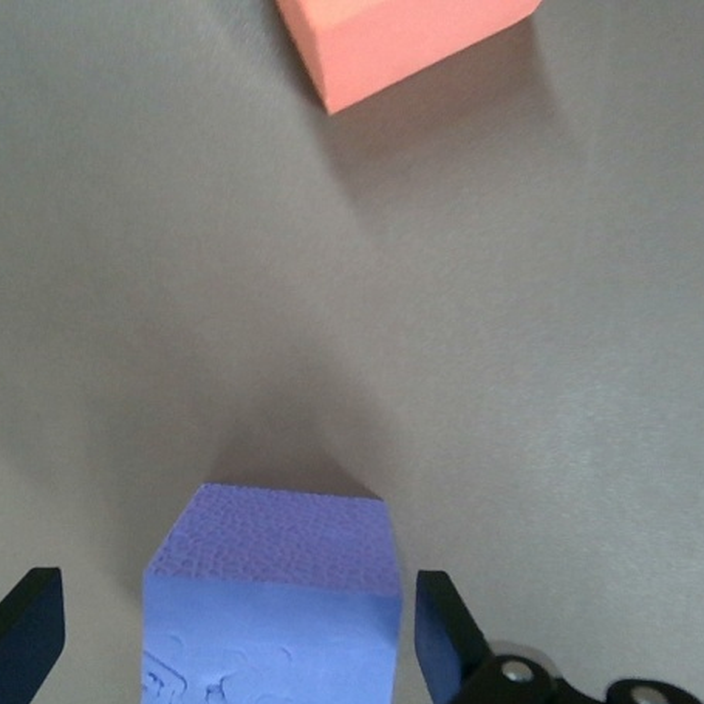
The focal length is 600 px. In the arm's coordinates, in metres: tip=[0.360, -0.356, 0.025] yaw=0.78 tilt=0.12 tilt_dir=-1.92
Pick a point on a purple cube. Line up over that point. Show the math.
Purple cube: at (273, 619)
Where the gripper would land: (239, 604)
Gap right in the image ≈ 0.013 m
Gap up in the image ≈ 0.011 m (measured parallel to the ground, though from here the point appears below the landing spot)
Image right, in the arm's axes = (cos(yaw), sin(yaw)) = (cos(0.78), sin(0.78)) = (0.711, 0.703)
Image up, in the arm's axes = (-sin(yaw), cos(yaw)) = (-0.703, 0.711)
Move = gap right × image right + gap up × image up = 0.013 × (0.711, 0.703) + 0.011 × (-0.703, 0.711) = (0.002, 0.017) m
New position = tip + move = (0.360, -0.356) + (0.002, 0.017) = (0.362, -0.339) m
Distance to move = √(0.002² + 0.017²) = 0.017 m
Lined up to begin with (within 0.02 m)? 0.017 < 0.02, so yes
